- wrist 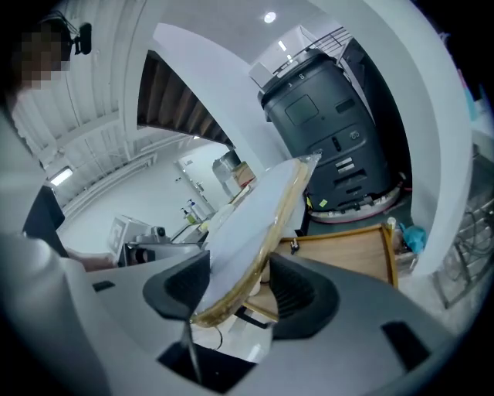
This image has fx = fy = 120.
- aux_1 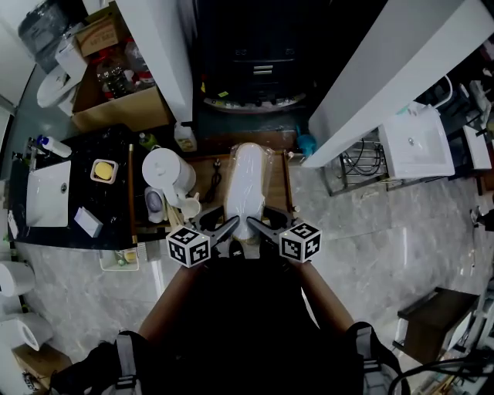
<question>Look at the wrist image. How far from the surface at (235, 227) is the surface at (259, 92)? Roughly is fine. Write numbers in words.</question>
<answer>Seventy-seven centimetres.</answer>
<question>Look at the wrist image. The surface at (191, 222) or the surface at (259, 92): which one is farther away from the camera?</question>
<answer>The surface at (191, 222).</answer>
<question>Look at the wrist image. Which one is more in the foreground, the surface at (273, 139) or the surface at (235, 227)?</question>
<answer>The surface at (235, 227).</answer>
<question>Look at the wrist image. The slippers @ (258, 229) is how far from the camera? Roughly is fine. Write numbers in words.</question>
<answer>Ten centimetres.</answer>
